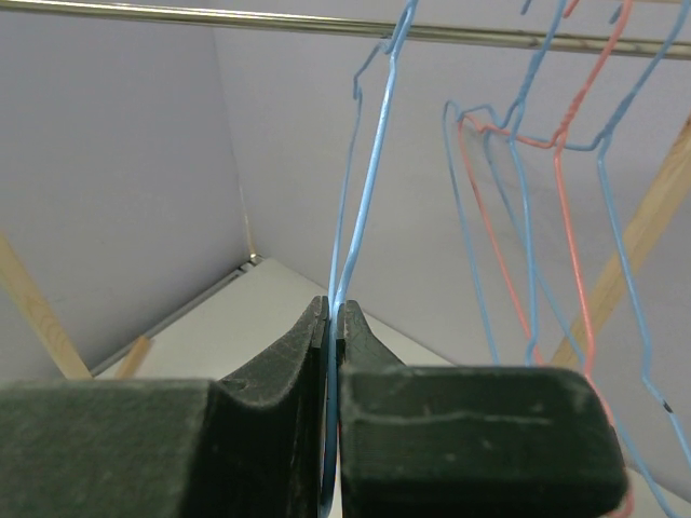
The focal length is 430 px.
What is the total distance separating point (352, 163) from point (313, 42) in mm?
175

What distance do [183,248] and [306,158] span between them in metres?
0.300

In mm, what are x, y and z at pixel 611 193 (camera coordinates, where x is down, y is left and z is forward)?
(-65, -270, 441)

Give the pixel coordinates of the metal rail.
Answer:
[217, 16]

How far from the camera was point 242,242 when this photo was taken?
0.935 metres

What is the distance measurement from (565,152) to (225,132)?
569mm

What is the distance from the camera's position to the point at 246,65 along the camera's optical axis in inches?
26.49

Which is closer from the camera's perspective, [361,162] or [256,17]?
[256,17]

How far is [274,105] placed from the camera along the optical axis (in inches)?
26.98

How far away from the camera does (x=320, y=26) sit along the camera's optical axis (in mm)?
263

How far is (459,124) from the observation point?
1.661ft

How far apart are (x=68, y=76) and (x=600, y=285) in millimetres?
646

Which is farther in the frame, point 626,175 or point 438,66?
point 438,66

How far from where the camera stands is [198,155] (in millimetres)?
740

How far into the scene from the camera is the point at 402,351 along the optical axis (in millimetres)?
764

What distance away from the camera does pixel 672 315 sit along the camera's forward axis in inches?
18.60

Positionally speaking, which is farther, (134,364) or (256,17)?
(134,364)

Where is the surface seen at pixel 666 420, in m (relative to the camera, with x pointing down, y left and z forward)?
(0.214, -0.407, 0.546)

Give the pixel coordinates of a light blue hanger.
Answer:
(373, 162)
